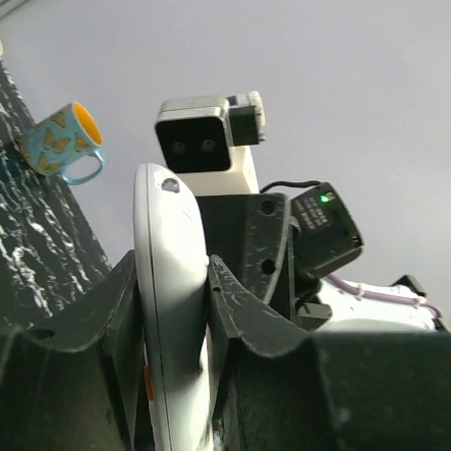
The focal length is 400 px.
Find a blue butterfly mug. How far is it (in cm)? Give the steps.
Position in the image: (65, 137)
Opposite edges: (33, 169), (99, 130)
Apparent span = sqrt((99 - 33)^2 + (169 - 130)^2) = 77 px
True span ≈ 13.4 cm
Depth = focal length * true span / apparent span = 400 * 13.4 / 77 = 69.6 cm
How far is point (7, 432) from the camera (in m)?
0.04
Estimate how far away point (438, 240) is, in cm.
75.4
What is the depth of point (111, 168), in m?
0.82
